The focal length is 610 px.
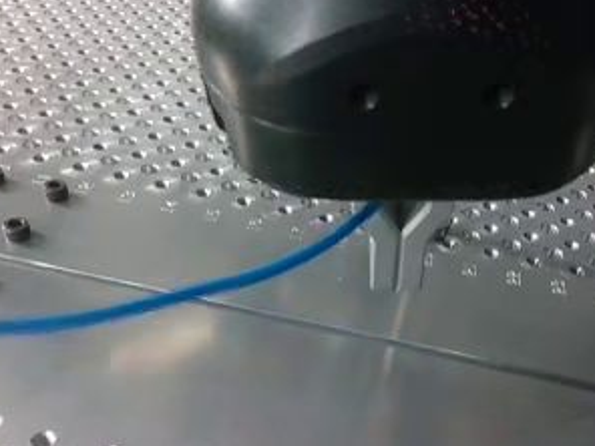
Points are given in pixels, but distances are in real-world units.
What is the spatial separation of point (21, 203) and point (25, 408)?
0.11 meters

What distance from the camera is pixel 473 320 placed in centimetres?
24.3

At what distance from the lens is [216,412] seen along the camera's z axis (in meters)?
0.20

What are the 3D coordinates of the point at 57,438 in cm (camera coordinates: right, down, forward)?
(-7.2, 6.5, 18.8)

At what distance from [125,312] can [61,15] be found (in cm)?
30.0

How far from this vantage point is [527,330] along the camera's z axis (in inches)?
9.46

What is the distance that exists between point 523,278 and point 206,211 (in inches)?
5.80

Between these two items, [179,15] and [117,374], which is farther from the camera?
[179,15]

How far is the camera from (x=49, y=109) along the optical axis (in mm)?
345

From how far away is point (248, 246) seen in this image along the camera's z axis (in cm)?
26.8

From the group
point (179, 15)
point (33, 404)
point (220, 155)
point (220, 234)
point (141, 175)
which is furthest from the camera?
point (179, 15)

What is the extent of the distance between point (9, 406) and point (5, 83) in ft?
0.75

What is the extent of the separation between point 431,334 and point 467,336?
15mm

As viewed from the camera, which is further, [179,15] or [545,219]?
[179,15]

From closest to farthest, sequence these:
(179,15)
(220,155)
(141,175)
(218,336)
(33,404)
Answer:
(33,404) < (218,336) < (141,175) < (220,155) < (179,15)

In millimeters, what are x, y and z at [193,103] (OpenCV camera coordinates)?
(-60, -70, 367)

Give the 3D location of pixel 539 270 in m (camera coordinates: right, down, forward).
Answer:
(0.111, 0.022, 0.272)

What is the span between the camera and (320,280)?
255 millimetres

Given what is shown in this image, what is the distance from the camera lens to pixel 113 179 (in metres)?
0.30

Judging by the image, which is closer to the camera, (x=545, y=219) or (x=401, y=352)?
(x=401, y=352)

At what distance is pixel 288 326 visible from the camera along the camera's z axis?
0.23 meters

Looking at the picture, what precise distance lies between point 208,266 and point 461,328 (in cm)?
10.6

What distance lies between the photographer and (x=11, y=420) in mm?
192
